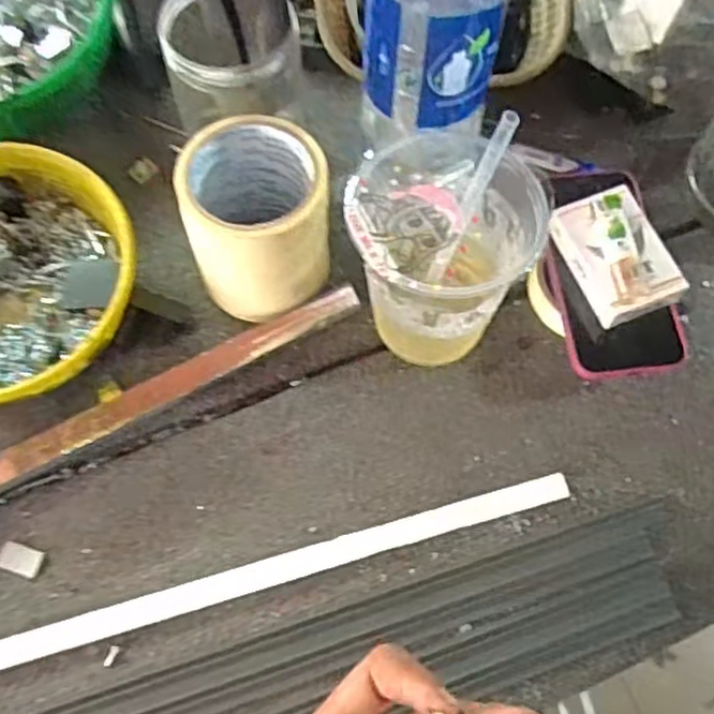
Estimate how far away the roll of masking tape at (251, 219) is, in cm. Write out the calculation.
Endpoints: (255, 114), (255, 323)
Actual span ~ 14.1 cm
Span in pixels = 323 - 114 = 209 px
Focal length ~ 760 px
Depth = focal length * actual span / span in pixels = 760 * 14.1 / 209 = 51.3 cm
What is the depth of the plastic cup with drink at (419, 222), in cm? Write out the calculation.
Endpoints: (436, 130), (436, 367)
Actual span ~ 15.7 cm
Span in pixels = 367 - 130 = 237 px
Depth = focal length * actual span / span in pixels = 760 * 15.7 / 237 = 50.3 cm
